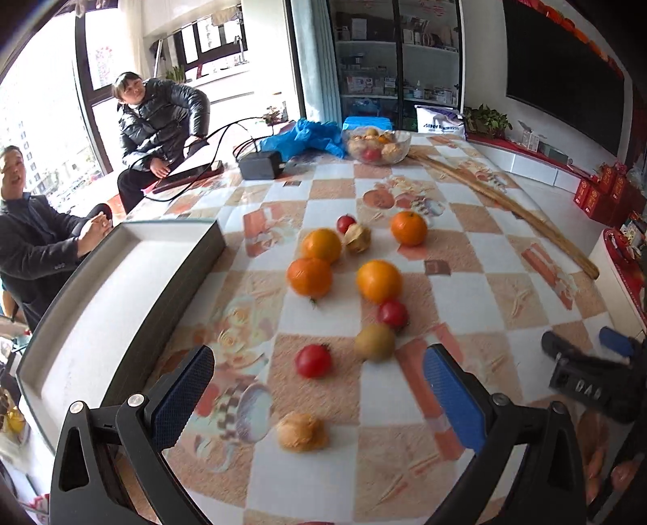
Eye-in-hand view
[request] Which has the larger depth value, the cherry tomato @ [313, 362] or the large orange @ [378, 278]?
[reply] The large orange is farther.
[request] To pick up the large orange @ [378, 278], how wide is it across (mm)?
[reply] It's about 32 mm across.
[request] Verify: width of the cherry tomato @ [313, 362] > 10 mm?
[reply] yes
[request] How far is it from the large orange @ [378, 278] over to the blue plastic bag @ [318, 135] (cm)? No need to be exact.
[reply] That's roughly 37 cm.
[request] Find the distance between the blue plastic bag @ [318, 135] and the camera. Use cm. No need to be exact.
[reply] 42 cm, roughly.
